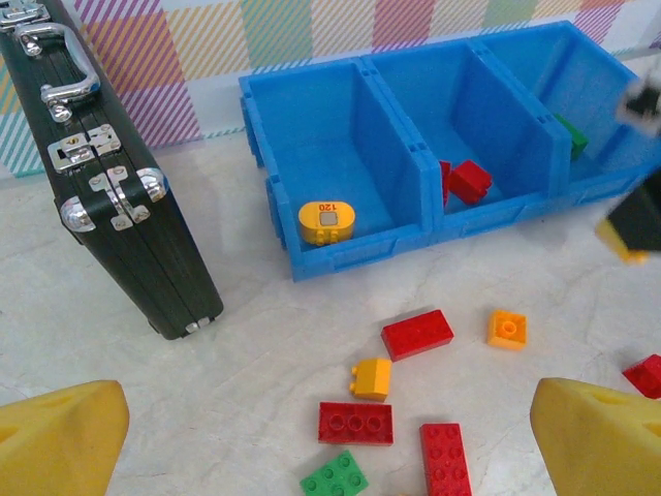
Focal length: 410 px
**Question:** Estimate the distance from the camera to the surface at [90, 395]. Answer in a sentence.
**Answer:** Seen from the camera, the surface at [90, 395] lies at a depth of 8.0 cm.

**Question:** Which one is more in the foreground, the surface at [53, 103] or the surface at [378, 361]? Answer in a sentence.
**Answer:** Of the surface at [53, 103] and the surface at [378, 361], the one in front from the camera's view is the surface at [53, 103].

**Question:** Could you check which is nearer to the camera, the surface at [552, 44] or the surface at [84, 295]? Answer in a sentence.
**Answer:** Comparing the surface at [552, 44] and the surface at [84, 295], the smaller distance from the camera belongs to the surface at [84, 295].

